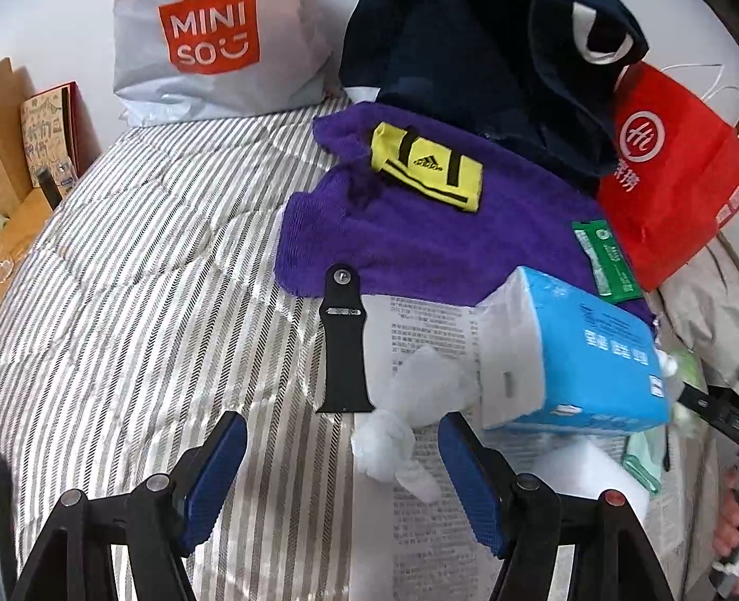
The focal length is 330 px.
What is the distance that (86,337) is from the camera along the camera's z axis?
0.141 metres

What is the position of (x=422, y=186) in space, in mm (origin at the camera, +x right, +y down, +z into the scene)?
(46, -96, 261)

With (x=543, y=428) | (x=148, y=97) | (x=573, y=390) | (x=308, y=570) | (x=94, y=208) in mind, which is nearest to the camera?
(x=308, y=570)

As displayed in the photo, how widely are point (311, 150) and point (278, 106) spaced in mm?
88

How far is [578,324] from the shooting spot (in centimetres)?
16.1

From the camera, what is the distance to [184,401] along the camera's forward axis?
0.465ft

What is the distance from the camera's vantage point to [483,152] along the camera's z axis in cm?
32.4

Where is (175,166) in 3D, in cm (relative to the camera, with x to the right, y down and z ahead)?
(-16.8, -12.4, 23.6)

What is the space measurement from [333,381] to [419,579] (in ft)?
0.385

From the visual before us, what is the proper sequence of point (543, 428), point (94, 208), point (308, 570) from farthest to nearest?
1. point (94, 208)
2. point (543, 428)
3. point (308, 570)

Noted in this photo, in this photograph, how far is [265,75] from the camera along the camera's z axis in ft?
0.850

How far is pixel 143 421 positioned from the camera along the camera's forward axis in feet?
0.423

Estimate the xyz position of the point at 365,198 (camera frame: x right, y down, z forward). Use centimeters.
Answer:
(-0.2, -7.7, 23.8)

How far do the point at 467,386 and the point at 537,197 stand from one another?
27.7cm

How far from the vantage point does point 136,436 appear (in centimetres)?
12.3

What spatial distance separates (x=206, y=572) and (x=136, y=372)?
0.365 feet

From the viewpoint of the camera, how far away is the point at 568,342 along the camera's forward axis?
0.152 meters

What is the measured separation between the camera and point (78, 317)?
0.479 feet

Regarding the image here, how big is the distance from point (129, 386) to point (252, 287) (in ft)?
0.311

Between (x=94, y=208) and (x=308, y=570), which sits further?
(x=94, y=208)

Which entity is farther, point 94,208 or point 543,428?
point 94,208

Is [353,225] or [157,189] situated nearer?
[353,225]

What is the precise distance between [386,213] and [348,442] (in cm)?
16.6
